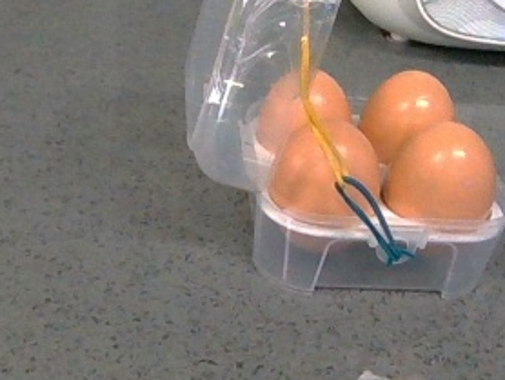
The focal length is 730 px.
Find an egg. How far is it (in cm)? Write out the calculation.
Location: (442, 175)
Opposite edges: (387, 170), (495, 170)
Apparent span = 495 - 387 = 108 px
Physical span ≈ 3.9 cm
Depth = focal length · physical span / apparent span = 730 · 3.9 / 108 = 26.4 cm
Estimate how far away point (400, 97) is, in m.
0.31
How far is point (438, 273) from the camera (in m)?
0.28
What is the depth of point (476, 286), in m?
0.30
